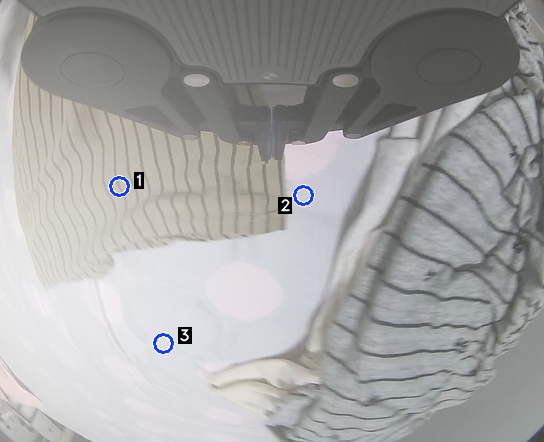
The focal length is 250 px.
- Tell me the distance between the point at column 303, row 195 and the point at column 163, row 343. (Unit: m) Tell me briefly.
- 0.232 meters or so.
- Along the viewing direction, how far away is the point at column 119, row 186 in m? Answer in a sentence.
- I'd say 0.172 meters.
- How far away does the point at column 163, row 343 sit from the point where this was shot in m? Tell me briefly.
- 0.252 meters or so.
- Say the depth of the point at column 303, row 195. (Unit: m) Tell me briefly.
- 0.190 meters.
